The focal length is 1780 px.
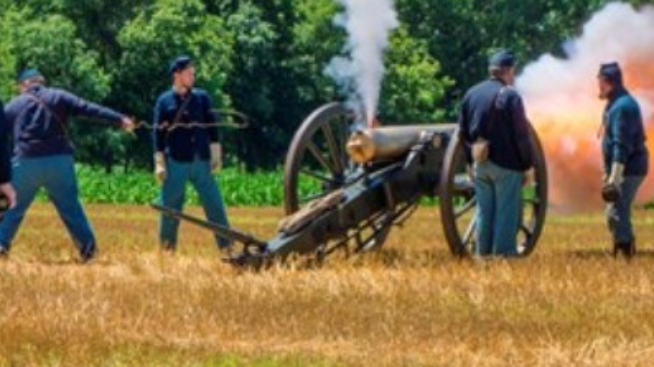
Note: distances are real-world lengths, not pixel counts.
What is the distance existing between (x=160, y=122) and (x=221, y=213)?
106 cm

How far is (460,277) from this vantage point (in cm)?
1385

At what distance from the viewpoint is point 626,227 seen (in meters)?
16.8

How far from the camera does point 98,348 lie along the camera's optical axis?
31.8 ft

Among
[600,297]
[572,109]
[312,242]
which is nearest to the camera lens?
[600,297]

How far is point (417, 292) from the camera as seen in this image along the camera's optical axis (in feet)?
41.8

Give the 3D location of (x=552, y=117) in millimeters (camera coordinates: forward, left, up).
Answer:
(19640, -2502, 730)

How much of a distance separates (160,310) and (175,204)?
6060mm

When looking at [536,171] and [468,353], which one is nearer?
[468,353]

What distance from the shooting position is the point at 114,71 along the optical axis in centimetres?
7455

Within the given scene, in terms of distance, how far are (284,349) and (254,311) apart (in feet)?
5.63

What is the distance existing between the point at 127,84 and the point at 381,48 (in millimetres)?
59345

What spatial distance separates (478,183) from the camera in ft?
52.2

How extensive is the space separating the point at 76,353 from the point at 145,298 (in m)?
2.91

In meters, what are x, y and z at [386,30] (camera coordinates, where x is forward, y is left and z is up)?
(16.87, -0.56, 1.46)

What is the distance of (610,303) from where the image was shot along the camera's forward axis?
1194 centimetres

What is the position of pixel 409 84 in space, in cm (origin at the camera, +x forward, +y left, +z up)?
(7927, -367, 441)

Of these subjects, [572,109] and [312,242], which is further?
[572,109]

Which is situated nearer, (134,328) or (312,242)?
(134,328)

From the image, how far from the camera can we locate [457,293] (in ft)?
41.1

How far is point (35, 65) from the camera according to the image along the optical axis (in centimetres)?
7137

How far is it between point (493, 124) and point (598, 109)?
411 cm

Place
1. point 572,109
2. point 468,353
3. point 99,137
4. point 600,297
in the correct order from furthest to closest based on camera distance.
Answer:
point 99,137 → point 572,109 → point 600,297 → point 468,353
